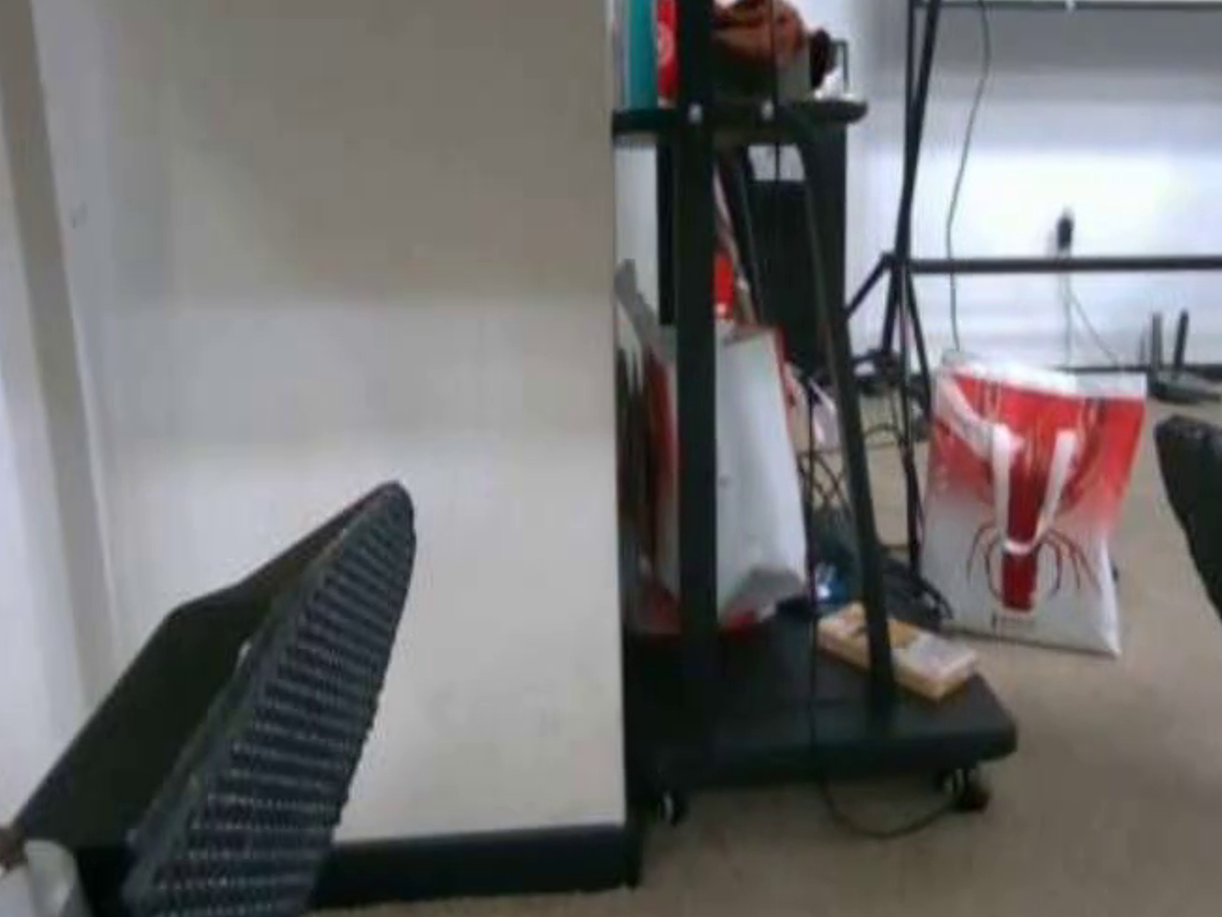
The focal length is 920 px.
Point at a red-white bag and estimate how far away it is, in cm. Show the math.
Pixel: (1031, 509)
Endpoints: (927, 493), (1119, 514)
Apparent span = √((1119 - 927)² + (514 - 493)²) = 193 px
Real span ≈ 26.3 cm
Distance from the camera = focal length × real span / apparent span = 920 × 26.3 / 193 = 125.4 cm
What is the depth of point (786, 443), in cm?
110.6
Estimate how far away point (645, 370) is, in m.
1.128
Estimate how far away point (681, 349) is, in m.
0.940
